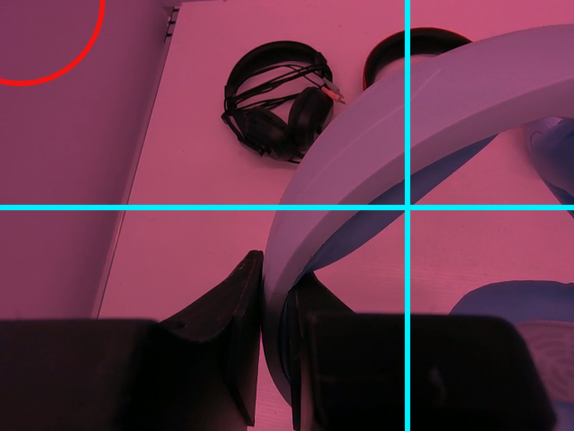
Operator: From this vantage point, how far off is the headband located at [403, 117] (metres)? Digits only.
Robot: 0.080
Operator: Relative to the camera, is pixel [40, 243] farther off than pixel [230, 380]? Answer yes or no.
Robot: Yes.
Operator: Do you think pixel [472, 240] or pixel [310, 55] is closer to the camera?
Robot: pixel [472, 240]
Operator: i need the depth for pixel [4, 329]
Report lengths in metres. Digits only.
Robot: 0.034
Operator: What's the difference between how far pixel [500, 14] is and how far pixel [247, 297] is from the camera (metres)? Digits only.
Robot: 0.424
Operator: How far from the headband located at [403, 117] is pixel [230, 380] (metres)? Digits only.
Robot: 0.066
